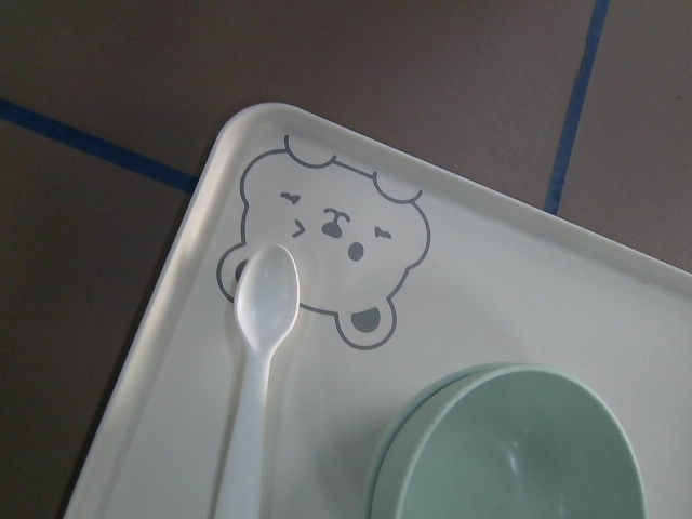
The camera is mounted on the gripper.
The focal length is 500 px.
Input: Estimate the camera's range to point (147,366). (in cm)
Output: 25.0cm
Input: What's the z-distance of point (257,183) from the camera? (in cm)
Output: 28.0cm
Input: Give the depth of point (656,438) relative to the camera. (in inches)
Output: 11.9in
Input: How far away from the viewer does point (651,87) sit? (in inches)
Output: 13.6in
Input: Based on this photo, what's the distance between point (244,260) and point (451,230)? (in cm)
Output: 12.1cm
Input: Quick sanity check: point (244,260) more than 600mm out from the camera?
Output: No
